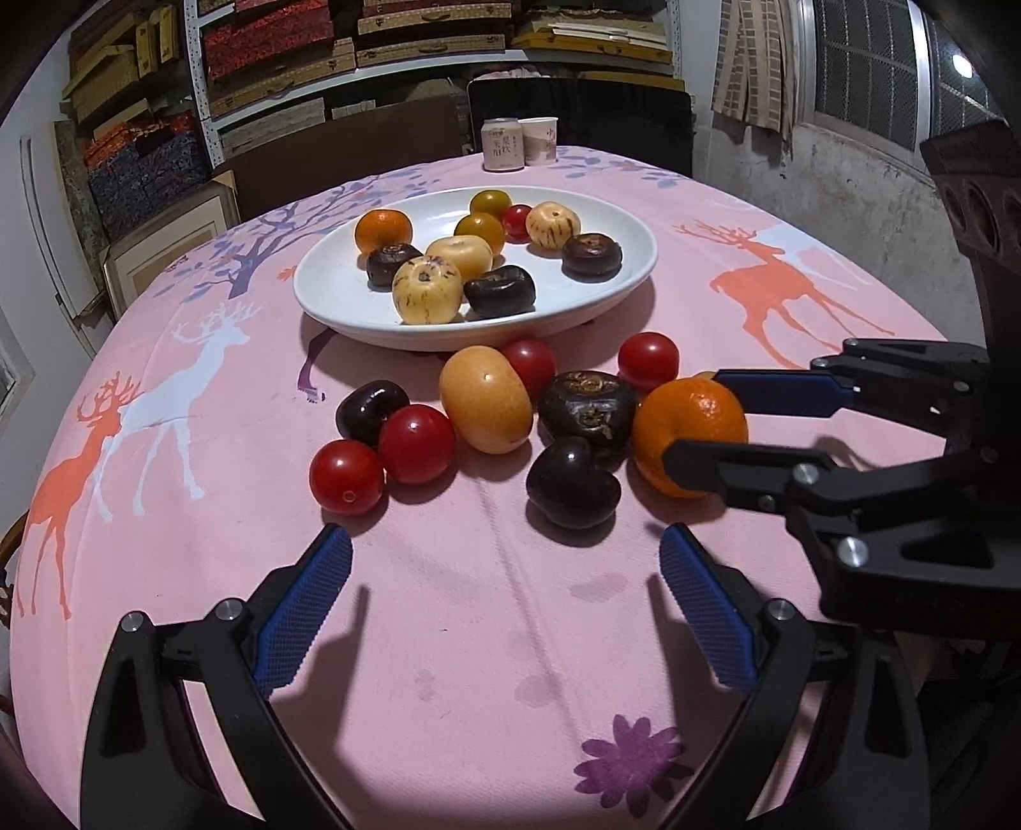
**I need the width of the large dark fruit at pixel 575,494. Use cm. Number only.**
2.4

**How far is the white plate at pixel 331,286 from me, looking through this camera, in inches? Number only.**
10.0

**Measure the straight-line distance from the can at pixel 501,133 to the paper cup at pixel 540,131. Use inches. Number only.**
2.8

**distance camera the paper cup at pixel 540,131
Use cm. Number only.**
51.1

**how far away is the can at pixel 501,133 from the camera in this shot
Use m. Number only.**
0.490

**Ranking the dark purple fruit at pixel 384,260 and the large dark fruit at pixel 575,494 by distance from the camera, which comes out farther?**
dark purple fruit

